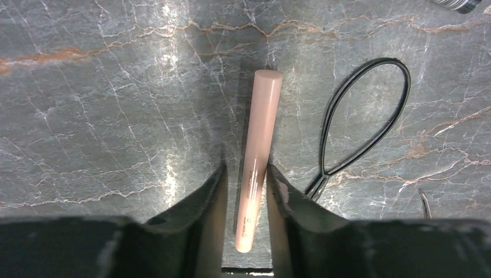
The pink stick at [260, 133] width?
1.3 centimeters
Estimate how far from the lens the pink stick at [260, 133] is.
12.5 centimeters
